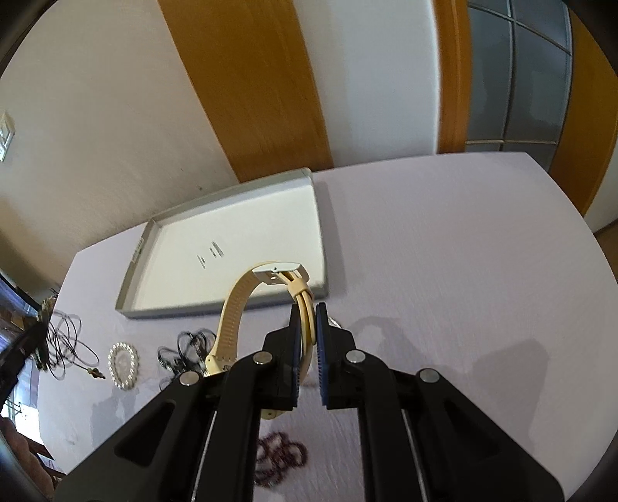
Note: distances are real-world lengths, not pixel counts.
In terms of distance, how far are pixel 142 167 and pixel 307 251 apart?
0.36 m

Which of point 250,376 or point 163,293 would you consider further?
point 163,293

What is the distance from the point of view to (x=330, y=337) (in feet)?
0.31

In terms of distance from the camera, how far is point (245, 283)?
0.463ft

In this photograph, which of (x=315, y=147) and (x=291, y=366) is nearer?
(x=291, y=366)

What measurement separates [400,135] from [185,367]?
1.476ft

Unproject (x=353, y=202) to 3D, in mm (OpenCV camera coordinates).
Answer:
(56, -67, 304)

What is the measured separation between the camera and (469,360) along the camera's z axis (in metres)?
0.16

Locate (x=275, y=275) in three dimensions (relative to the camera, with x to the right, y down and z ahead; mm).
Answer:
(-20, 12, 137)

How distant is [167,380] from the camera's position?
206 millimetres

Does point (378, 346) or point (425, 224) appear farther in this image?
point (425, 224)

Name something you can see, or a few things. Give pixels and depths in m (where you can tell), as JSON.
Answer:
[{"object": "cream wristwatch", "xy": [236, 309], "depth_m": 0.137}, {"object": "lilac table", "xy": [425, 251], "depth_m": 0.239}, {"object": "pearl bracelet", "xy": [123, 365]}, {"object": "dark red bead string", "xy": [280, 460]}]

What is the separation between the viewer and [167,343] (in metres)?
0.24

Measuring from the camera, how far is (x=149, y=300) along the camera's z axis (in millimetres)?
281

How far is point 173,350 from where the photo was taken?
228 millimetres

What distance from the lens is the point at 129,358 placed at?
0.23 m

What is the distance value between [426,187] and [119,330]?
49.7cm

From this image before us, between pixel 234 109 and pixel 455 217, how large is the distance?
332 millimetres
